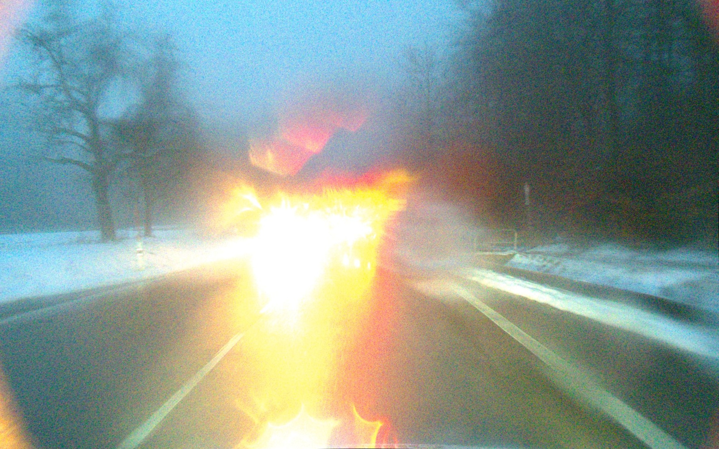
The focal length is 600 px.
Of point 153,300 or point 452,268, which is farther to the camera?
point 452,268

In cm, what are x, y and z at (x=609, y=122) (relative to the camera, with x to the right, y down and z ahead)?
(1040, -401, 2570)

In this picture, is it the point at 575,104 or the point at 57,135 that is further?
the point at 57,135

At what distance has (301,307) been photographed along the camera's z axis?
11.0m

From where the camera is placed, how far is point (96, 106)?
2535cm

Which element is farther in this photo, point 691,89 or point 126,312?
point 691,89

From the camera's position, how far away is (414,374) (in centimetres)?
633

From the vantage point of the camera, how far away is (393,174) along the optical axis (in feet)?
239

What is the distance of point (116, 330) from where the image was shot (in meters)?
8.77

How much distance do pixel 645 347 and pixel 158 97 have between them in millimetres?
21416

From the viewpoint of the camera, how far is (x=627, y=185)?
64.3 ft

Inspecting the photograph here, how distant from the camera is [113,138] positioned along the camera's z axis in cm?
2837

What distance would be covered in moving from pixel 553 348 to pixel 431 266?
1217 centimetres

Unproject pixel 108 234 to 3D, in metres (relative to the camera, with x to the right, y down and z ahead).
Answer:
(-11.05, 0.56, 26.01)

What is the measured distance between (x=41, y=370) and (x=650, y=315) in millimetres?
8486

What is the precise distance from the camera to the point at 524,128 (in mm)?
24376

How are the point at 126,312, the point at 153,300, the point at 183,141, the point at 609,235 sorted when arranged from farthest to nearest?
the point at 183,141 → the point at 609,235 → the point at 153,300 → the point at 126,312

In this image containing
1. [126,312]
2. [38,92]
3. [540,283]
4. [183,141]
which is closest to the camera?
[126,312]

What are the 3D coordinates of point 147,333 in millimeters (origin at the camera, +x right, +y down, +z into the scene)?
(-3046, 1505, 8445)

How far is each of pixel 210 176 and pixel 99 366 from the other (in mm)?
29468

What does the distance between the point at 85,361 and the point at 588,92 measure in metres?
20.0

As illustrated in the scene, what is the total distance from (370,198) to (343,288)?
5887cm

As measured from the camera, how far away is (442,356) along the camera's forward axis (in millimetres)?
7072
